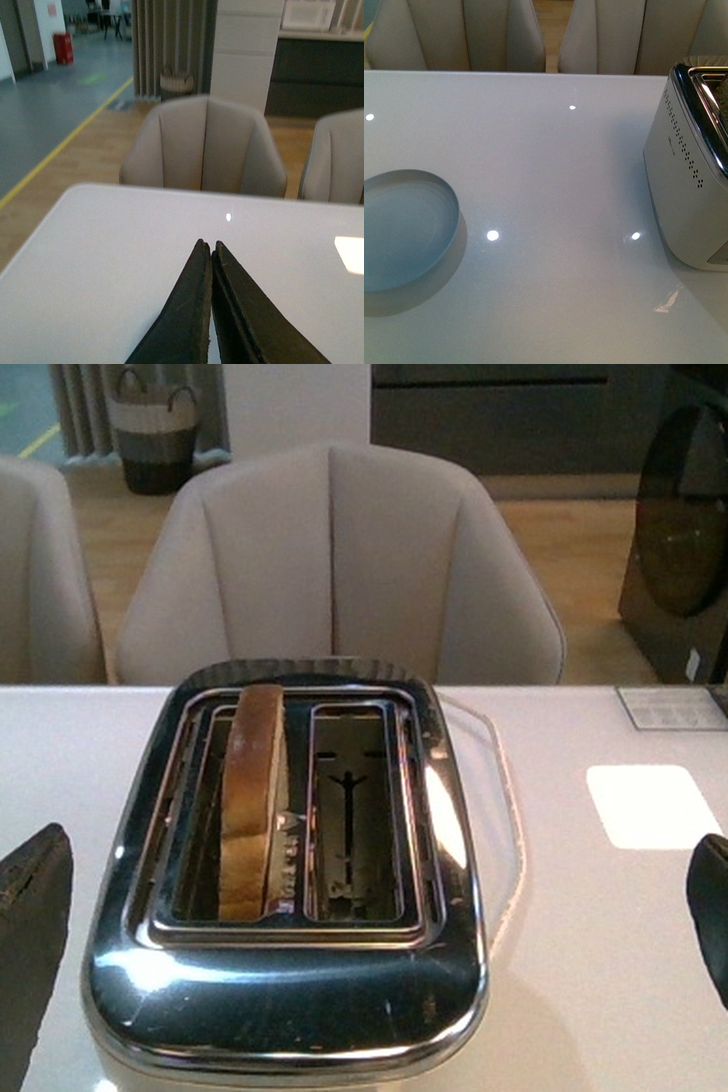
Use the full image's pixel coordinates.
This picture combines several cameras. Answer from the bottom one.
fingertip-to-toaster near (281, 983) distance ... 184 millimetres
the bread near (257, 793) lateral offset from jaws ... left 32 millimetres
forward gap from the fingertips along the gripper's axis to the bread near (257, 793) ... 164 millimetres
